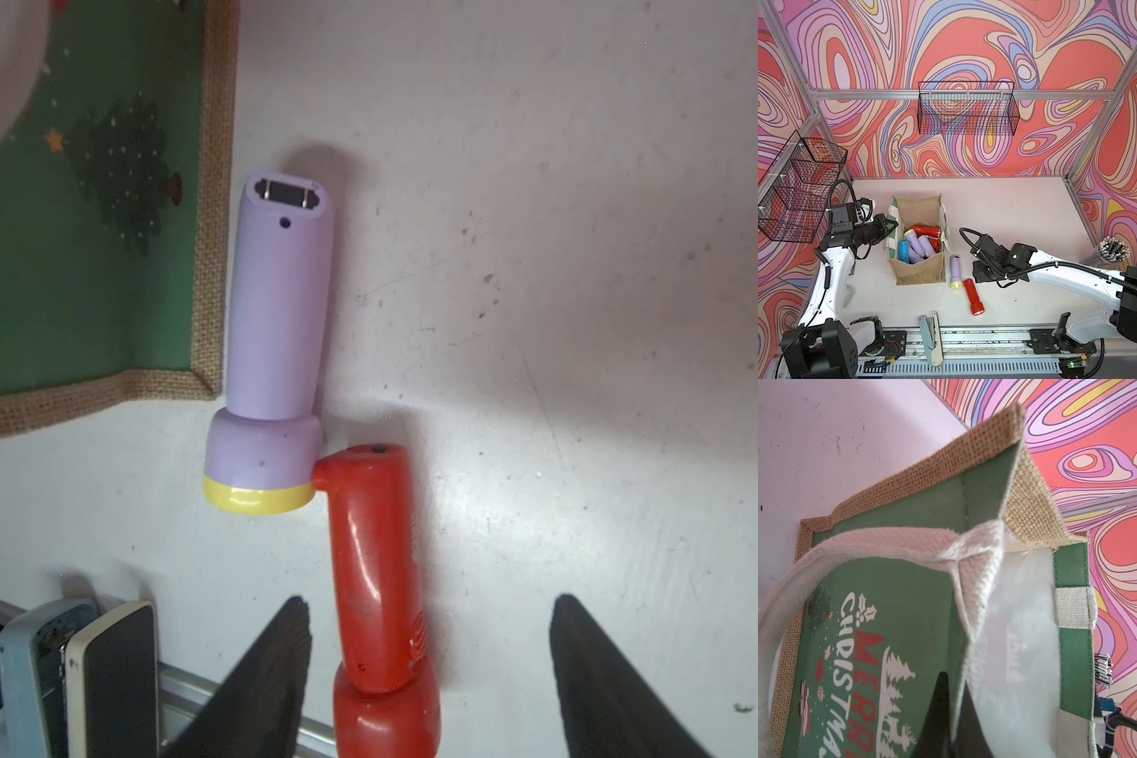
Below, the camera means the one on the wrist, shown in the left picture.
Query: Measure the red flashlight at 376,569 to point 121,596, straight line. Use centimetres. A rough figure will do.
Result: approx. 17cm
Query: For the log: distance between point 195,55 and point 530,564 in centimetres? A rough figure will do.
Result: approx. 24cm
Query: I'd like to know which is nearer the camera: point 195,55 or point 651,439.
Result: point 651,439
